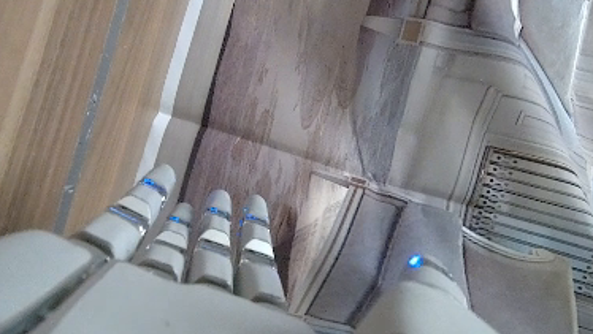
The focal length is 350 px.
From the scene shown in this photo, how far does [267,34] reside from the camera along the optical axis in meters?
0.47

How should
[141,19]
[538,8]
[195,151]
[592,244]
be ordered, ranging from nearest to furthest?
[141,19] → [195,151] → [592,244] → [538,8]

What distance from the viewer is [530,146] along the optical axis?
0.46 meters

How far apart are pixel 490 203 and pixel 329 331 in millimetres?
253

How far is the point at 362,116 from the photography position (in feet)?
1.54

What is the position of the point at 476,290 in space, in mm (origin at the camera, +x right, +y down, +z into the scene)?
(224, 146, 454)

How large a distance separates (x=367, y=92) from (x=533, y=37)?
0.26 metres

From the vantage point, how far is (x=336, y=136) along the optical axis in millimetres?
464

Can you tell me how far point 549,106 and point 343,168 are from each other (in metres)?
0.27

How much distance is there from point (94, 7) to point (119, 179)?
163 millimetres

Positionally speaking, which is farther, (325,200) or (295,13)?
(295,13)

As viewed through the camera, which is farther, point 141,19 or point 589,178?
point 589,178

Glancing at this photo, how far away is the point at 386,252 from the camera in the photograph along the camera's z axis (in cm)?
42.5

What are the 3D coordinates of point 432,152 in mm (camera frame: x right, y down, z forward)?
(170, -15, 468)

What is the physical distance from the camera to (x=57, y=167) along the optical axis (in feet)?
0.71

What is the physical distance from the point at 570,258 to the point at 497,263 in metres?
0.08

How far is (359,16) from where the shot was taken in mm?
467

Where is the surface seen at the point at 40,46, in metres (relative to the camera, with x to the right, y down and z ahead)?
(-0.134, -0.058, 0.177)

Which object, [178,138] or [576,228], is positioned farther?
[576,228]

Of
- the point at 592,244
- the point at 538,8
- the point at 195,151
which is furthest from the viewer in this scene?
the point at 538,8

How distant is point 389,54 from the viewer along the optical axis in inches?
18.35

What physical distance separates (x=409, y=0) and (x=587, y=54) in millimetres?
346

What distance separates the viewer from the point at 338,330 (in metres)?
0.41
